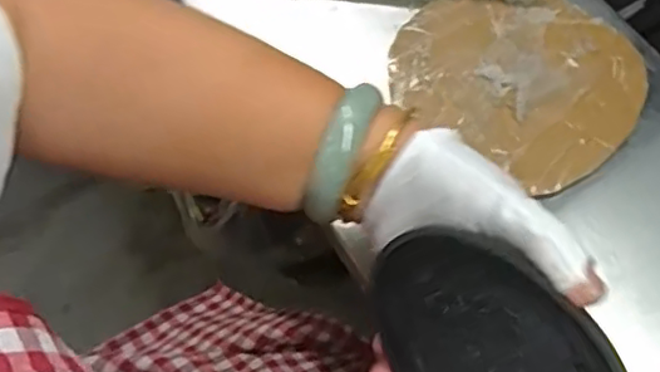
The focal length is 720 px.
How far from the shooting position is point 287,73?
0.335m

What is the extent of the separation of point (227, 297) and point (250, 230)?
185 millimetres

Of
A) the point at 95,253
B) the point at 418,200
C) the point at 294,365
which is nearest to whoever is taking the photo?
the point at 418,200

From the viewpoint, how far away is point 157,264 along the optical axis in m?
1.277

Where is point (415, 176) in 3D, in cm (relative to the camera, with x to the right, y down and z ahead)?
(3.7, -0.4, 31.0)

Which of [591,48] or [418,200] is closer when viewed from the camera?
[418,200]

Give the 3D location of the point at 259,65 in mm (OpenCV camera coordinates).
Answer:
(-32, -54, 329)

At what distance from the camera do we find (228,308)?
0.651m

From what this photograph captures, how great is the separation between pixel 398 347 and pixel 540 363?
2.17 inches

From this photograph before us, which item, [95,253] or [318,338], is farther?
[95,253]

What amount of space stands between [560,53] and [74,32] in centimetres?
29.2

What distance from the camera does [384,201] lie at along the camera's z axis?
322 millimetres

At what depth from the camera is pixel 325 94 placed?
337mm

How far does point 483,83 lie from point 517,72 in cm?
2.3

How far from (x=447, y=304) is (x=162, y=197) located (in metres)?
1.060

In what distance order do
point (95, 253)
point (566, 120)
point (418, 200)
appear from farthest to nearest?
point (95, 253) > point (566, 120) > point (418, 200)

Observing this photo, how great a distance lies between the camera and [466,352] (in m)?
0.283

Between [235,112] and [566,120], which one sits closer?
[235,112]

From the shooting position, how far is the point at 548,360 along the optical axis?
0.273 metres

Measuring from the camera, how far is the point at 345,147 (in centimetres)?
32.6

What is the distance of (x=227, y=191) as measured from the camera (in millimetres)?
342

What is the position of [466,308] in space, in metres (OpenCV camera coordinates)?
(0.053, 0.047, 0.281)

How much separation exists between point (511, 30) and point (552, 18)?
0.030 metres
